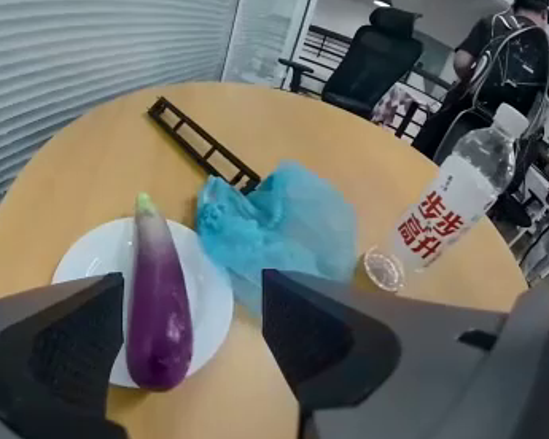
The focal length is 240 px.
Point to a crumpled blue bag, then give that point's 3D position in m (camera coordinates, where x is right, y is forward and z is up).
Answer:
(279,223), at (0.005, 0.266, -0.004)

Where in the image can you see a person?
[508,72]

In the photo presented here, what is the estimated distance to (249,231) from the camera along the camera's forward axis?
0.773 ft

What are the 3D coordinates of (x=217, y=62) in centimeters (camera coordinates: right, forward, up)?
(-19.4, 79.5, 61.1)

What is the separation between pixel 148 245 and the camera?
17.6 cm

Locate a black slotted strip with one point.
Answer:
(204, 142)

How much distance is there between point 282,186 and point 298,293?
8.35 inches

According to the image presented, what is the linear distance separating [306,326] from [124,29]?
1.877 ft

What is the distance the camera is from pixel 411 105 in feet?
6.668

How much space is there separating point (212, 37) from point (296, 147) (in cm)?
57.2

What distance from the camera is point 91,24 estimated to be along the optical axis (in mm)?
246

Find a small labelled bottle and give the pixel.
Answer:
(454, 207)

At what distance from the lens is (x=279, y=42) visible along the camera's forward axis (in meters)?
1.486

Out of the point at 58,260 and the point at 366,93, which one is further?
the point at 366,93

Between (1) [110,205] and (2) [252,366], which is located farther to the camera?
(1) [110,205]

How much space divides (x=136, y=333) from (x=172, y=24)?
2.220ft

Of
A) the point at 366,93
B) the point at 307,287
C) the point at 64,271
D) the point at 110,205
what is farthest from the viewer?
the point at 366,93

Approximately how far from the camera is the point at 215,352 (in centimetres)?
19.1

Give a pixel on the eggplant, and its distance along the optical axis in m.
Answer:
[156,301], 0.149 m

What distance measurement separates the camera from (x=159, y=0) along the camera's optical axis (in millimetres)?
359

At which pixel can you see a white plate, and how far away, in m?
[78,256], 0.181 m

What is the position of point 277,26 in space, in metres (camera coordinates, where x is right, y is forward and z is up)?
(0.106, 1.273, 1.220)

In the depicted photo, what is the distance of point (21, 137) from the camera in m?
0.245
